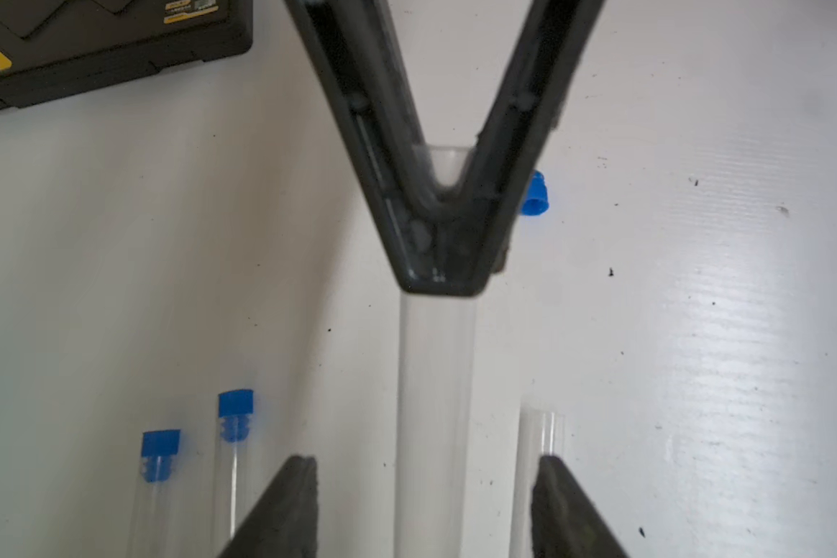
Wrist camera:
Compared with the fingertips, the blue stopper near (161, 441) sits off to the side by 125 millimeters to the left.
Along the tool axis, the black case near (142, 16) sits beyond the tool tip by 287 millimeters.
To grasp the black case near (142, 16), the jaws have to slide left.
The side offset from the fingertips to the test tube near (147, 552) works out to 126 millimeters to the left.
From the lens, the test tube near (147, 552) is about 217 millimeters away.
The approach depth from the fingertips to the blue stopper near (161, 441) is about 94 millimeters.
